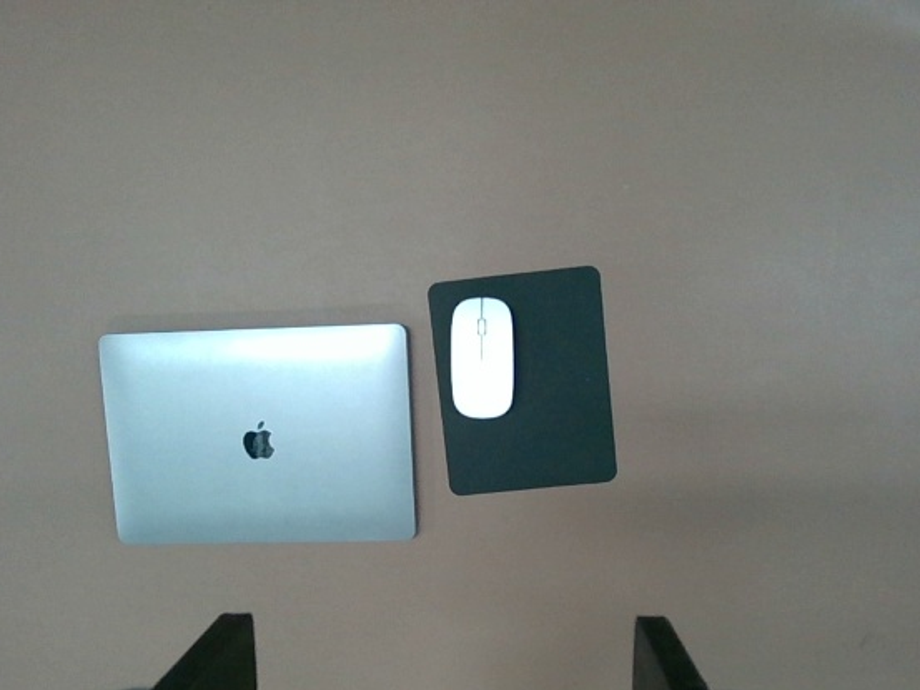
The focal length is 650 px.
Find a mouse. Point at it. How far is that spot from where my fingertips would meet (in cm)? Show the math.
Where the fingertips would meet: at (443, 649), depth ≈ 16.4 cm
Mouse: at (481, 328), depth ≈ 61.2 cm
Forward = object depth - fingertip depth = 61.2 - 16.4 = 44.8 cm
Right of the fingertips ≈ 0.8 cm
Down from the fingertips ≈ -13.6 cm
Total distance = √(forward² + right² + down²) = √(44.8² + 0.8² + (-13.6)²) = 46.8 cm
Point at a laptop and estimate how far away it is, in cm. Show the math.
Location: (252, 436)
Opposite edges: (108, 442), (410, 431)
Apparent size = √((410 - 108)² + (442 - 431)²) = 302 px
Physical size ≈ 30.5 cm
Distance = focal length · physical size / apparent size = 650 · 30.5 / 302 = 65.6 cm
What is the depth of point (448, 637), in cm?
65.6
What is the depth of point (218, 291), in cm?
62.5
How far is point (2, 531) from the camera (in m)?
0.660
